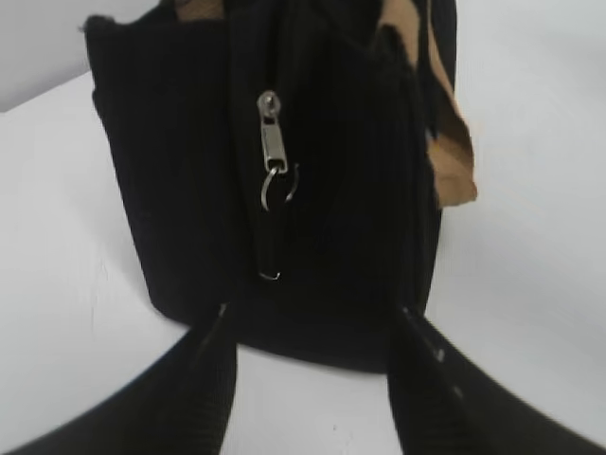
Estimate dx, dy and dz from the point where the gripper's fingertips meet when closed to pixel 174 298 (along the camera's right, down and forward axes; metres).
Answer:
(-0.075, 0.014, 0.140)

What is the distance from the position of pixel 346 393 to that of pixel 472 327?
0.080m

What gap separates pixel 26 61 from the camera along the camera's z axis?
0.439 meters

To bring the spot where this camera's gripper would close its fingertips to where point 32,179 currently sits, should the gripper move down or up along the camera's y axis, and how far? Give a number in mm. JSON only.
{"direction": "up", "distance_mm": 58}

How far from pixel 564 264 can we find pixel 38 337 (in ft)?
1.023

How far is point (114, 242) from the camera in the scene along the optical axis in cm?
31.3

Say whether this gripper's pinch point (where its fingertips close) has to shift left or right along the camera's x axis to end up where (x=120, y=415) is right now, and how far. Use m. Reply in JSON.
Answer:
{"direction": "left", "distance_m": 0.030}

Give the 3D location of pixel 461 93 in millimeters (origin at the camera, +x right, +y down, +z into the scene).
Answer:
(125, -97, 374)

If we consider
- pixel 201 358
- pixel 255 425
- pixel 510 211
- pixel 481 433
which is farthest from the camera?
pixel 510 211

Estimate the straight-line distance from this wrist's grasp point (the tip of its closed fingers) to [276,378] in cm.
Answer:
14.2

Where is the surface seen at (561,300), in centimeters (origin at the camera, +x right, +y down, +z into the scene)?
(14.4, 4.9, 26.6)

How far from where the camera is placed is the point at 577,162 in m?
0.324

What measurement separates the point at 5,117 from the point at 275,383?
1.069 feet

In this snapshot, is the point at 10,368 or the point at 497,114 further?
the point at 497,114

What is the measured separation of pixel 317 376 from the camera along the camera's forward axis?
0.817 feet

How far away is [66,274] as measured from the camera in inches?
11.71

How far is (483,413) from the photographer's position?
73mm

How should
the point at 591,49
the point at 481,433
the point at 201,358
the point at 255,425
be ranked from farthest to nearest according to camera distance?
1. the point at 591,49
2. the point at 255,425
3. the point at 201,358
4. the point at 481,433

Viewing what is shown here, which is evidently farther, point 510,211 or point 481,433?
point 510,211

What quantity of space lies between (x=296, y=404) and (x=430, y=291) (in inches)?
3.90

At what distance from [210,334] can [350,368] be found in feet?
0.550

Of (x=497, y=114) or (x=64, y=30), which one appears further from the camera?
(x=64, y=30)

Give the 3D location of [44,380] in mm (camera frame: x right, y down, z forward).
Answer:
(-143, 91, 257)

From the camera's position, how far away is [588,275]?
273mm

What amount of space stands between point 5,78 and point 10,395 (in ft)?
1.013

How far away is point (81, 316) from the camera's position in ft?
0.916

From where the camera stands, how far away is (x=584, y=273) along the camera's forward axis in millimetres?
274
